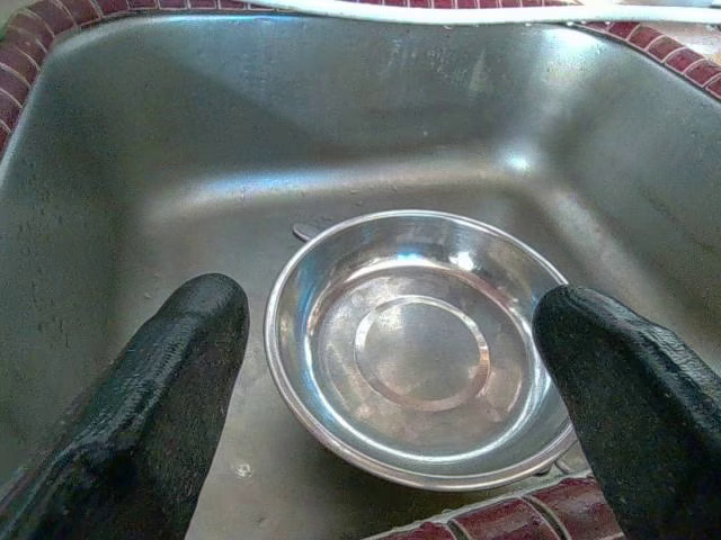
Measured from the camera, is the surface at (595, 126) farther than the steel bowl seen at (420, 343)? yes
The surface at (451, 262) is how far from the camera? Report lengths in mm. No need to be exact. 287mm
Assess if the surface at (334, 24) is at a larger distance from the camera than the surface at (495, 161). no
